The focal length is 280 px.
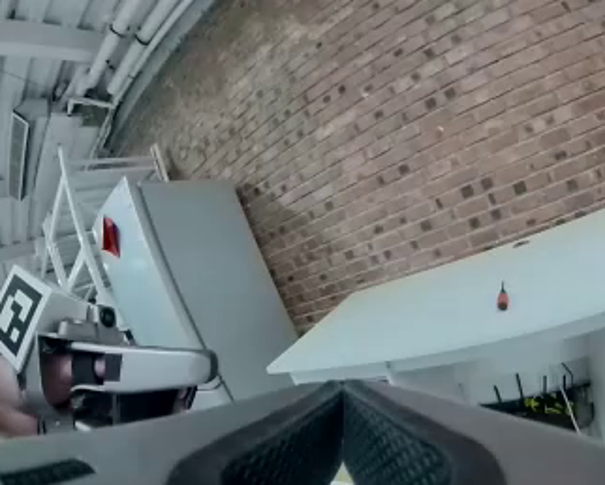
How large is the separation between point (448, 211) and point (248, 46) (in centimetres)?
128.0

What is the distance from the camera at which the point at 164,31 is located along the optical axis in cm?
137.7

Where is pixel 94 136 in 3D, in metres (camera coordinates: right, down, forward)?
(-1.758, -0.869, 2.065)

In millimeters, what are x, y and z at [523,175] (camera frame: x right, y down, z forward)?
(761, -236, 788)

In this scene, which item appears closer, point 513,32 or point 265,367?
point 513,32

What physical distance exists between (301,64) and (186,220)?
85.8cm

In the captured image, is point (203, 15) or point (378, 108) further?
point (203, 15)

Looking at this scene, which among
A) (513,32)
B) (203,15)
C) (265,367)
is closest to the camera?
(513,32)

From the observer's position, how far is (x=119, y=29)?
4.124 feet

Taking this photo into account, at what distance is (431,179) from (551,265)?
1.817 ft

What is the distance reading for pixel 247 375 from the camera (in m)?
1.12

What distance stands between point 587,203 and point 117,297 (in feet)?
6.57

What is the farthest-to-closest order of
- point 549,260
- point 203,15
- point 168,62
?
1. point 168,62
2. point 203,15
3. point 549,260

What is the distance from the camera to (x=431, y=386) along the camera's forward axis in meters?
0.75

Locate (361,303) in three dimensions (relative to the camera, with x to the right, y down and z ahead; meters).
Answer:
(0.224, 0.236, 1.049)

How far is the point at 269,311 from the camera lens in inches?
52.98

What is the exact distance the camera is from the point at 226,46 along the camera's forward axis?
138.2cm

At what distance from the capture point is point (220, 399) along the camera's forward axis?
3.228 feet

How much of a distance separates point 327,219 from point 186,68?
4.429ft

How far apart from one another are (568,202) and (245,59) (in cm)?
159.6

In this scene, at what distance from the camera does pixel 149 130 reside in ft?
6.30

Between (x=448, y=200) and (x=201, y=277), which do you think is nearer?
(x=448, y=200)

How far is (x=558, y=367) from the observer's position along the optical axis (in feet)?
2.38
